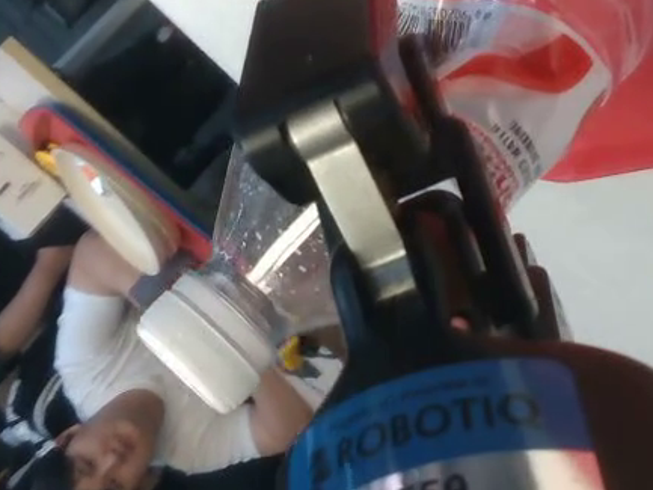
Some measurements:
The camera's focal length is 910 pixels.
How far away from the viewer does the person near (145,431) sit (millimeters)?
1891 mm

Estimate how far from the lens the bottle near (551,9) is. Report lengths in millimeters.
222 mm

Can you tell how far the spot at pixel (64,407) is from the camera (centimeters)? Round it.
212 cm

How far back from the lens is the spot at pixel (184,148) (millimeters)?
2245 mm

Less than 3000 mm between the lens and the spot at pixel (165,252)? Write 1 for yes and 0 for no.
1

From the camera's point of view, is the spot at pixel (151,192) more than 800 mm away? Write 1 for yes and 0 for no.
1

